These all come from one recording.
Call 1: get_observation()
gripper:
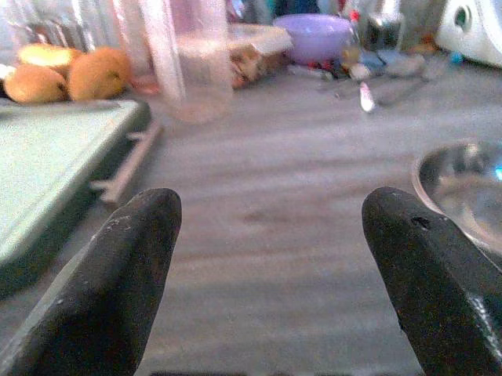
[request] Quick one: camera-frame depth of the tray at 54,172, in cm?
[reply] ~25.6 cm
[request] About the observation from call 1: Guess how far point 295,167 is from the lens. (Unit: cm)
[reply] ~27.7 cm
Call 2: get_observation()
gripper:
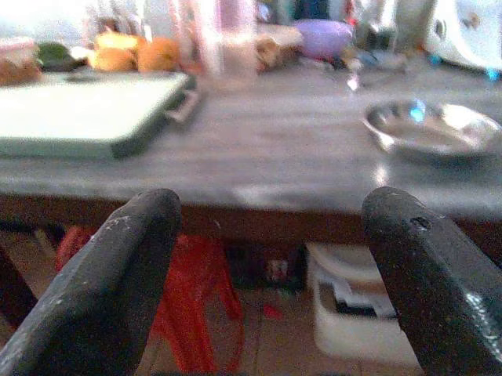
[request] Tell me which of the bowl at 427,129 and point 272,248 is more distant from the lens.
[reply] point 272,248
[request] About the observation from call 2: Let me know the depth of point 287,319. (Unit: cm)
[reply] ~94.9 cm
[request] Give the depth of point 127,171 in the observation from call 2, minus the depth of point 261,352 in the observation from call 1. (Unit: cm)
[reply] 16.4 cm
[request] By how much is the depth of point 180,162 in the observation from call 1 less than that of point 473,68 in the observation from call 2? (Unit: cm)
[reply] 29.1 cm
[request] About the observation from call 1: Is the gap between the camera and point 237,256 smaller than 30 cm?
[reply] yes
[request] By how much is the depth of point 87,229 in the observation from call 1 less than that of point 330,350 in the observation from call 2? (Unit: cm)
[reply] 62.5 cm
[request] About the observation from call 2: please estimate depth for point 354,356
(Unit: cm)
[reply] ~85.6 cm
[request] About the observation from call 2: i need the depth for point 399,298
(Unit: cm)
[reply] ~7.9 cm
